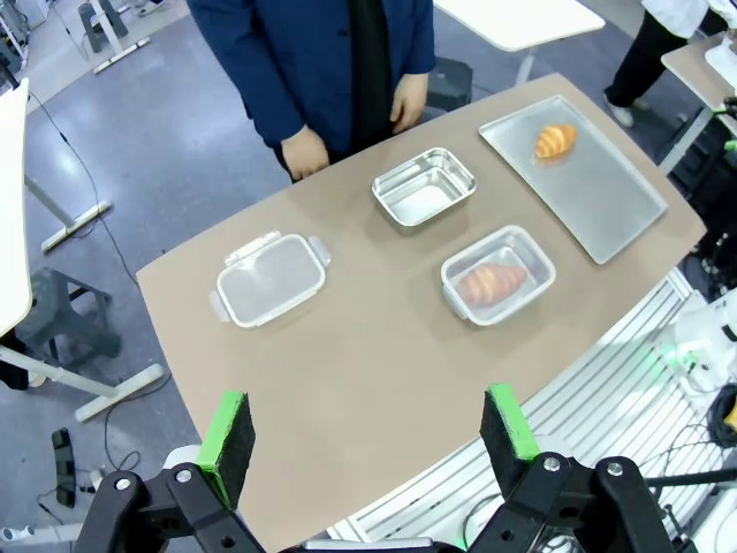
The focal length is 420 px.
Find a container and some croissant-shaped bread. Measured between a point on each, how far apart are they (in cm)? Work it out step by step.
Container: pixel (510, 247), depth ≈ 75.8 cm
Croissant-shaped bread: pixel (489, 282), depth ≈ 74.1 cm
Offset across the image ≈ 8.2 cm
Depth offset = 75.8 - 74.1 = 1.7 cm
Total distance = √(offset across the image² + depth offset²) = √(8.2² + 1.7²) = 8.4 cm
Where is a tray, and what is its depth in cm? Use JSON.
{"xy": [605, 202], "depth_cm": 82.2}
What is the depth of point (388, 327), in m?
0.718
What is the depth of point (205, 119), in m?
2.135
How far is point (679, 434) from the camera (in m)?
0.739
